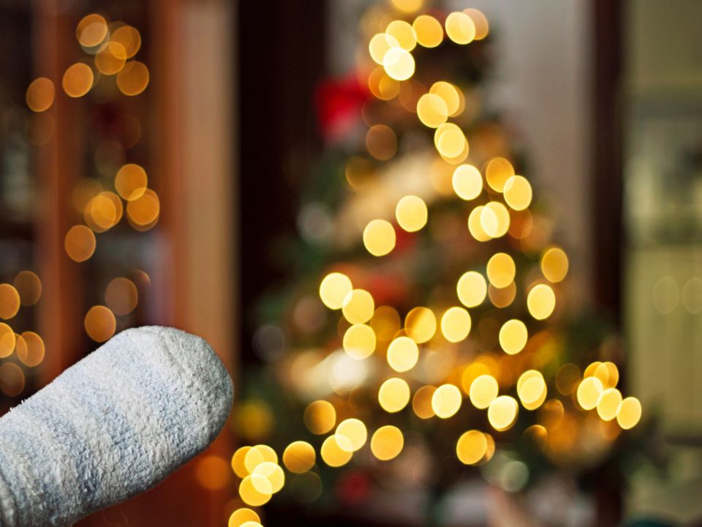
Q1. Next: the gray wool sock located at (74, 440) or the red ornament located at (340, 105), which is closer to the camera? Answer in a sentence.
A1. Comparing the gray wool sock located at (74, 440) and the red ornament located at (340, 105), the smaller distance from the camera belongs to the gray wool sock.

Q2. Report the depth value at pixel (444, 151). (in m) Answer in a sentence.
A2. The camera sees pixel (444, 151) at a depth of 2.15 meters.

Q3. Range to pixel (219, 402)? (in m) Answer in a sentence.
A3. Pixel (219, 402) appears at a camera distance of 0.76 meters.

Q4. ok so pixel (583, 132) and pixel (49, 219), which one is further away from the camera in this shot
Answer in a sentence.
A4. Comparing how far pixel (583, 132) and pixel (49, 219) are from the camera, the farther is pixel (583, 132).

Q5. Report the point-to-point distance between the red ornament located at (340, 105) and the gray wool sock located at (74, 440). (in m) Answer in a sentence.
A5. distance from the red ornament located at (340, 105) to the gray wool sock located at (74, 440) is roughly 1.57 meters

Q6. If you stretched a string from pixel (583, 132) straight to pixel (219, 402), how long would it be? (in m) Answer in a sentence.
A6. Measured point to point, pixel (583, 132) and pixel (219, 402) are 2.18 meters apart.

Q7. Length of the straight line joining pixel (49, 219) and pixel (444, 151)? (in m) Answer in a sentence.
A7. A straight line from pixel (49, 219) to pixel (444, 151) would be 0.65 meters long.

